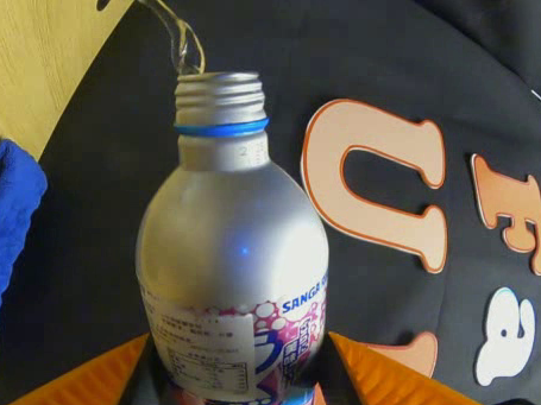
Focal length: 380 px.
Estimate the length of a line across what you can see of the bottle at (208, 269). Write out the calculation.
Physical size ≈ 5.3 cm
Edges: (137, 269), (326, 269)
Apparent size = 326 - 137 = 189 px
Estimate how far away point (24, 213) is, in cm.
38.9
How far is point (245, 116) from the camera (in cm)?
9.7
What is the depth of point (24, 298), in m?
0.381
